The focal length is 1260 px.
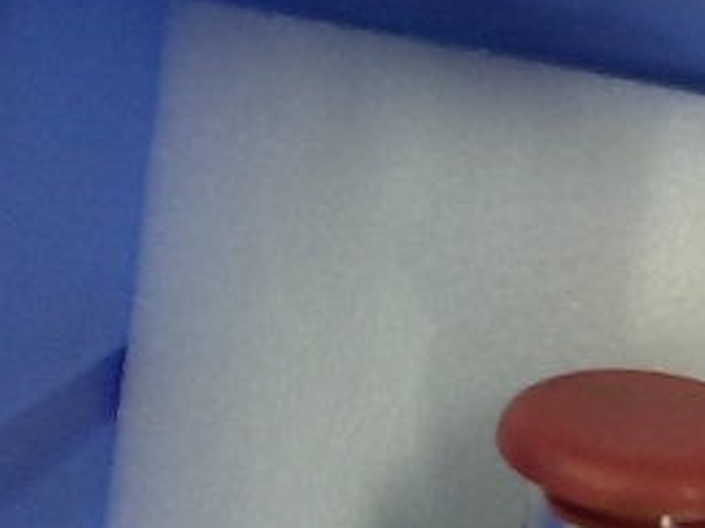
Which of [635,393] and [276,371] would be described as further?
[276,371]

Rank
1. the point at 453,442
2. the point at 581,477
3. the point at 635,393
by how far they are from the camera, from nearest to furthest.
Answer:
the point at 581,477 → the point at 635,393 → the point at 453,442

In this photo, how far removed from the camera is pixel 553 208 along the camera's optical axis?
193 mm

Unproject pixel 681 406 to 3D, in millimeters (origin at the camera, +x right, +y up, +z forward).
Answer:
(47, -21, 178)

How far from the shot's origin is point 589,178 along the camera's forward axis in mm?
191

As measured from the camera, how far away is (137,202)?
7.91 inches

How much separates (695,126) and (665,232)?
1.7 centimetres

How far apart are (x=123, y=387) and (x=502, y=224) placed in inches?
2.65

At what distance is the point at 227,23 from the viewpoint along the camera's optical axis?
19.8 cm

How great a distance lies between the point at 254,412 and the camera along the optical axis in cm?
21.0

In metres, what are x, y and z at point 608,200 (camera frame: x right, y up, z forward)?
(0.039, 0.010, 0.191)

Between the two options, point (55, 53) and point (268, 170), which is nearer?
point (55, 53)

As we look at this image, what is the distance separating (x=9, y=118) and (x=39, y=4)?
14 mm

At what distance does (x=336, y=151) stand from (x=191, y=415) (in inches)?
1.96

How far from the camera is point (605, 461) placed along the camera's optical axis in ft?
0.53

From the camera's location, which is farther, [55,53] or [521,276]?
[521,276]

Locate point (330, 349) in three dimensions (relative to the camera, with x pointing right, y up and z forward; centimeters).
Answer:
(-0.3, -1.4, 20.5)

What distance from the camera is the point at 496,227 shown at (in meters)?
0.20

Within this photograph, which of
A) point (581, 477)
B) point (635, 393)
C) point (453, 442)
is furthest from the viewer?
point (453, 442)

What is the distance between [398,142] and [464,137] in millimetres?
10

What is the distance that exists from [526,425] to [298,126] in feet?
0.20

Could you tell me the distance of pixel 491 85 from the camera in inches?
7.55

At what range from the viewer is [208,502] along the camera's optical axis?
214 millimetres
